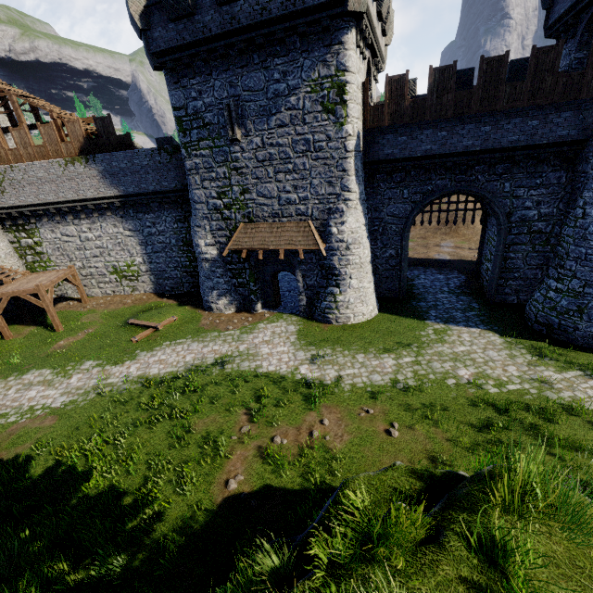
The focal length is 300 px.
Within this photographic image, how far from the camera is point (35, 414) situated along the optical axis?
41.6 ft

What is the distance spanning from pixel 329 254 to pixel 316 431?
30.1 ft

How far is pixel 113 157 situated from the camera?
19.1m

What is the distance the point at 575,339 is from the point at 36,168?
106ft

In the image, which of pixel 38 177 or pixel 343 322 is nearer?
pixel 343 322

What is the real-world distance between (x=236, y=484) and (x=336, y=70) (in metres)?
16.4

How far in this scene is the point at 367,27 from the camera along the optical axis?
1333cm

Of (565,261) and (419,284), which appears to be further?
(419,284)

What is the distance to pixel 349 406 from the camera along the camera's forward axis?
11.4 metres

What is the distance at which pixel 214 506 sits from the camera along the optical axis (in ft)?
27.7

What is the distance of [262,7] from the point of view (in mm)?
12469

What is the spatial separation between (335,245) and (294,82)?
772cm

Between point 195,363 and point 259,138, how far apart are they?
39.1ft

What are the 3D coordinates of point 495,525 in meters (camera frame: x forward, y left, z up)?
(4.25, -2.85, -3.29)

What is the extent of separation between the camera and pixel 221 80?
14633 millimetres

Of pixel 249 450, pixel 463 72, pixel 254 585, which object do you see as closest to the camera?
pixel 254 585

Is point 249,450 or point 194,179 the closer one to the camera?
point 249,450

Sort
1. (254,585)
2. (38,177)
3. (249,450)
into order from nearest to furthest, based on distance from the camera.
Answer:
(254,585) < (249,450) < (38,177)

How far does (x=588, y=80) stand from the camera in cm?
1227

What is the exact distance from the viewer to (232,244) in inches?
687

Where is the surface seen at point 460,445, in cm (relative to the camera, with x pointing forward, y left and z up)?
(945, -524, -474)

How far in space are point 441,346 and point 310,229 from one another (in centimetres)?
880

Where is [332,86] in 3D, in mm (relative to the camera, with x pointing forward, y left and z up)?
(13219, -1590, 9356)
